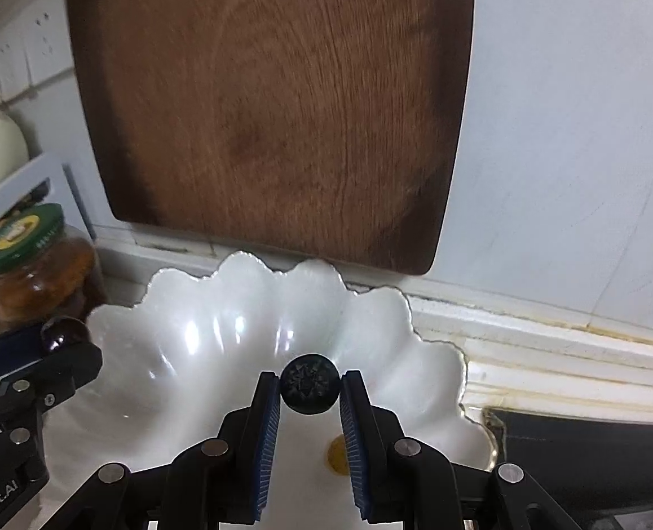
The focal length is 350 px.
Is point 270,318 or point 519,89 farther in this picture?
point 270,318

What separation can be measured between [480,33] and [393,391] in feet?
0.759

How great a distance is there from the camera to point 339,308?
0.846 feet

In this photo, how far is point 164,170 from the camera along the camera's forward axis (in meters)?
0.223

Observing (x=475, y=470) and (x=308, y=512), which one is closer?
(x=475, y=470)

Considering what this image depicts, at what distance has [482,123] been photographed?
17.7cm

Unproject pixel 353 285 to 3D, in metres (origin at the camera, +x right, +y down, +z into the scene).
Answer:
(0.020, 0.016, 0.265)

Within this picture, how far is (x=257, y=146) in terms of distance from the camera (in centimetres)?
19.4

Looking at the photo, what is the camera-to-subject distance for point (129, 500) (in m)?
0.055

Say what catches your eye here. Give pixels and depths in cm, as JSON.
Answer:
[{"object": "small dark round fruit", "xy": [310, 392], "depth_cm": 11.5}]

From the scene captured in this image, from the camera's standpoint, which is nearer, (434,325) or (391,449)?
(391,449)

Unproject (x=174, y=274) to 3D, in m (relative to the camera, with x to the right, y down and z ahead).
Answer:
(-0.118, 0.006, 0.254)

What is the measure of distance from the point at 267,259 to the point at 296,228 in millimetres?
72

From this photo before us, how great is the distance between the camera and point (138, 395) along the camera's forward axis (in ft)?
0.738

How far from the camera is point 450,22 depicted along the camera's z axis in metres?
0.123

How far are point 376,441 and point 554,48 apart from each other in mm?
207

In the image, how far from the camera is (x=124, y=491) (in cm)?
5.4

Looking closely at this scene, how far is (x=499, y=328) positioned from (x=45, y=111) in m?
0.479
